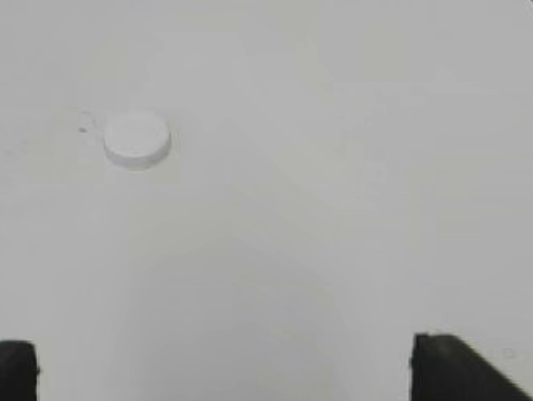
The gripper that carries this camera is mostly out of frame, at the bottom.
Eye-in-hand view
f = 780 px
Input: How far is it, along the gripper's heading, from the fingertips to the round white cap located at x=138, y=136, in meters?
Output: The round white cap located at x=138, y=136 is 0.35 m ahead.
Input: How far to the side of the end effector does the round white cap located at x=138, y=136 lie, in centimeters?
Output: Should be 5 cm to the left.
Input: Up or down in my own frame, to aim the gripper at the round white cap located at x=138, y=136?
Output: To aim directly at the round white cap located at x=138, y=136, the end effector must shift, in its own frame, down.
